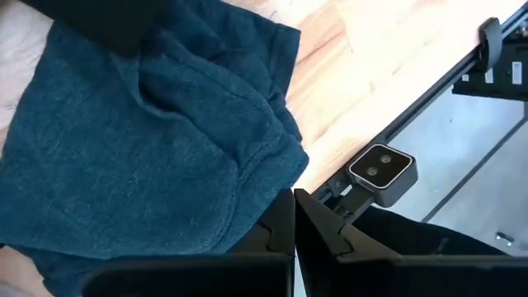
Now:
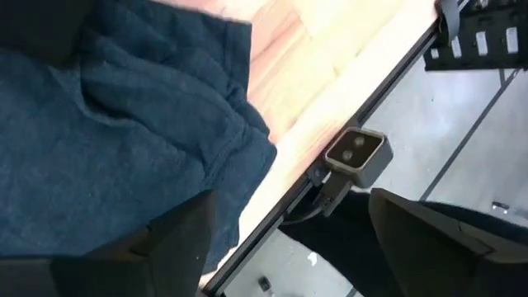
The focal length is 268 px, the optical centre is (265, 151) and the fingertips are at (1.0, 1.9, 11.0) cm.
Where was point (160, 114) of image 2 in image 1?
[206, 111]
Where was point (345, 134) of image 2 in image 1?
[371, 150]
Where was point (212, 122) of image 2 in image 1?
[252, 124]
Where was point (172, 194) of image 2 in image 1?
[205, 189]
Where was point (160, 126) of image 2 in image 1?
[204, 123]
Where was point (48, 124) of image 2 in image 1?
[100, 108]
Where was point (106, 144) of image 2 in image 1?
[150, 134]
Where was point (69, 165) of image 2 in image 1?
[114, 149]
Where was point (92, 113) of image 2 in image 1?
[144, 103]
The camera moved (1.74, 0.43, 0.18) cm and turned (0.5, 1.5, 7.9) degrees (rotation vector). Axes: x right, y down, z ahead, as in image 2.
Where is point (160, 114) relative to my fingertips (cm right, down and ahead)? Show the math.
Match in image 1: (206, 111)
Lens distortion: small
With the camera's turn undone = (206, 111) rotated by (-0.5, -1.5, -7.9) degrees = (194, 122)
Parallax in x = 194 − 160 = 34 px
Pixels from centre = 194 − 265 = -71 px
Depth = (focal length × move right − pixels from centre × move ahead) / parallax = (268 × 1.74 − (-71) × 0.18) / 34 = (466.32 − (-12.78)) / 34 = 479.1 / 34 = 14.1 cm
Right of the camera = (x − centre x) × depth / focal length = (160 − 265) × 14.1 / 268 = -5.5 cm
Down from the camera = (y − centre y) × depth / focal length = (114 − 151) × 14.1 / 268 = -1.9 cm
From the fingertips = (right, down, depth) − fingertips = (-5.5, -1.9, 14.1) − (1.0, 1.9, 11.0) = (-6.5, -3.8, 3.1) cm
Would closing now pinch that exact spot? no
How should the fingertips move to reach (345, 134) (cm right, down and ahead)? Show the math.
Match in image 1: (371, 150)
Lens distortion: small
With the camera's turn undone = (371, 150) rotated by (-0.5, -1.5, -7.9) degrees = (362, 138)
Parallax in x = 362 − 345 = 17 px
Pixels from centre = 362 − 265 = 97 px
Depth = (focal length × move right − pixels from centre × move ahead) / parallax = (268 × 1.74 − 97 × 0.18) / 17 = (466.32 − 17.46) / 17 = 448.86 / 17 = 26.4 cm
Right of the camera = (x − centre x) × depth / focal length = (345 − 265) × 26.4 / 268 = 7.9 cm
Down from the camera = (y − centre y) × depth / focal length = (134 − 151) × 26.4 / 268 = -1.7 cm
From the fingertips = (right, down, depth) − fingertips = (7.9, -1.7, 26.4) − (1.0, 1.9, 11.0) = (6.9, -3.6, 15.4) cm
Would closing now pinch that exact spot? no
